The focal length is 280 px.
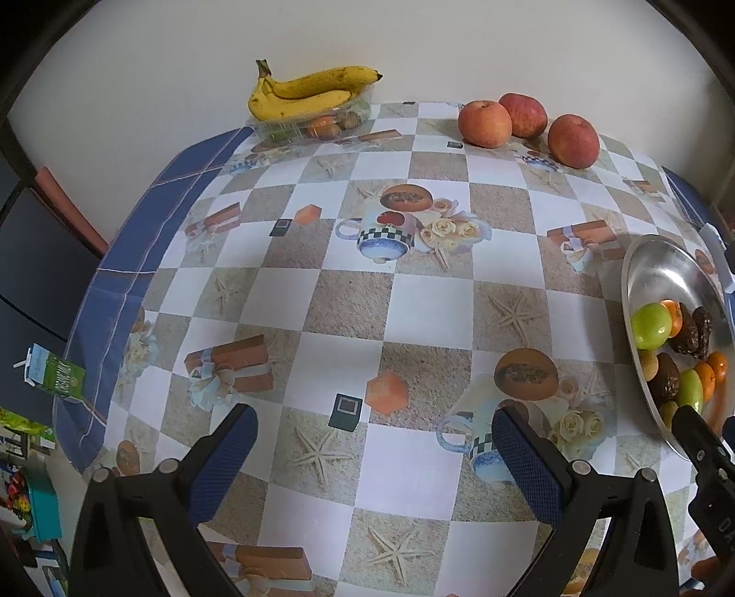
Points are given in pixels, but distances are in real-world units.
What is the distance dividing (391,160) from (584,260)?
240mm

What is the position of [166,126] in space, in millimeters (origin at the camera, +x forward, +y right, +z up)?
(425, -506, 485)

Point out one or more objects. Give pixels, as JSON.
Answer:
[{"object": "carton", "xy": [55, 377]}]

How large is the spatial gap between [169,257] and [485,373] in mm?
389

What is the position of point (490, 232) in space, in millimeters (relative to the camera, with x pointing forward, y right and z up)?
(237, 110, 85)

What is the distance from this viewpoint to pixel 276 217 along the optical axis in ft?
0.937

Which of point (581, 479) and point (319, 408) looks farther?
point (319, 408)

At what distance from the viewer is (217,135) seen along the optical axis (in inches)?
18.46

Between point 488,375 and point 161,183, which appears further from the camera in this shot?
point 161,183

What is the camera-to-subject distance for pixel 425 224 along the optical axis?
0.822 feet

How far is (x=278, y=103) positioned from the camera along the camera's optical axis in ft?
1.042

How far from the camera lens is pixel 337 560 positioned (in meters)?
0.144

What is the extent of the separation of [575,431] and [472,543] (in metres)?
0.108

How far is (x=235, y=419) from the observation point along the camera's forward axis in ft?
0.298

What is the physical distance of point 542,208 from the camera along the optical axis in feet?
0.774

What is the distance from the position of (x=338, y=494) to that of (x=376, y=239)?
21.3 cm

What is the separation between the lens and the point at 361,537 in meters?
0.151

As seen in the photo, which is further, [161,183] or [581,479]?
[161,183]
